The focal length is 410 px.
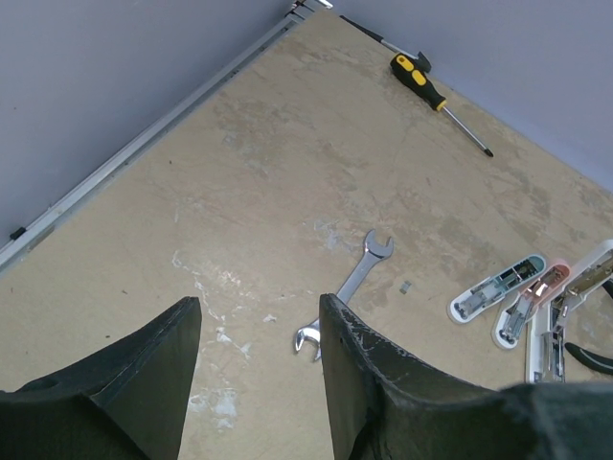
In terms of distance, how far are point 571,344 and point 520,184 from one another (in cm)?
21.9

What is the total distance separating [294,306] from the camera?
413 millimetres

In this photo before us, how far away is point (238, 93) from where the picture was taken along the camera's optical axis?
519mm

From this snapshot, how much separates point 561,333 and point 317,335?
0.885 ft

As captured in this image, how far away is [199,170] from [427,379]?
414mm

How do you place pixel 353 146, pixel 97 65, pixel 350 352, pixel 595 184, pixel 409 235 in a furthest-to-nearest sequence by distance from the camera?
1. pixel 595 184
2. pixel 353 146
3. pixel 409 235
4. pixel 97 65
5. pixel 350 352

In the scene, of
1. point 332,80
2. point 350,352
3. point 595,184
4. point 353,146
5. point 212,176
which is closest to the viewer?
point 350,352

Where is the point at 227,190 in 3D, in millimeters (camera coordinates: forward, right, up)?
(452, -88, 44)

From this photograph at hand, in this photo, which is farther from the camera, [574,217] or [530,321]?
[574,217]

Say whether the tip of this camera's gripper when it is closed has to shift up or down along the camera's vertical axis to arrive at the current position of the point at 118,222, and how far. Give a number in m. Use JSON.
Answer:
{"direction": "up", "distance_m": 0.034}

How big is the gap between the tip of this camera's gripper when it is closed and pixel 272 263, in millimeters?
281

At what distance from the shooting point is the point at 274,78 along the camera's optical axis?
54.9 centimetres

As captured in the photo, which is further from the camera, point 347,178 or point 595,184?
point 595,184

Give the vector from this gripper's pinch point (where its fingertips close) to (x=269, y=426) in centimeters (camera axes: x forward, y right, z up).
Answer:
(20.9, -1.6, -14.6)

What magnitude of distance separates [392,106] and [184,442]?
48.3 centimetres

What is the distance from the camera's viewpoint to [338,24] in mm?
637

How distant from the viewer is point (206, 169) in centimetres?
45.6

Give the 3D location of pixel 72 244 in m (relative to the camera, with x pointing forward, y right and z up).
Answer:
(0.378, -0.224, -0.014)

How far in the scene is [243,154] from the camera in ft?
1.57

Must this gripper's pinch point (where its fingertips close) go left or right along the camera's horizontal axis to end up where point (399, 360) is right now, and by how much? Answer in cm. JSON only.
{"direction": "right", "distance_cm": 3.6}

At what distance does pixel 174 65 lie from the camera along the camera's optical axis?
1.589ft

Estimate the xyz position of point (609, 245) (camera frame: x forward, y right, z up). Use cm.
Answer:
(41.9, 29.7, -1.6)

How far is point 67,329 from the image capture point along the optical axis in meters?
0.34

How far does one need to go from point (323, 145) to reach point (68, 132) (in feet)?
0.94

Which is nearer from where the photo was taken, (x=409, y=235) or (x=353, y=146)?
(x=409, y=235)

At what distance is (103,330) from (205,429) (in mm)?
124

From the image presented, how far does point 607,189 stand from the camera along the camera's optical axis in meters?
0.63
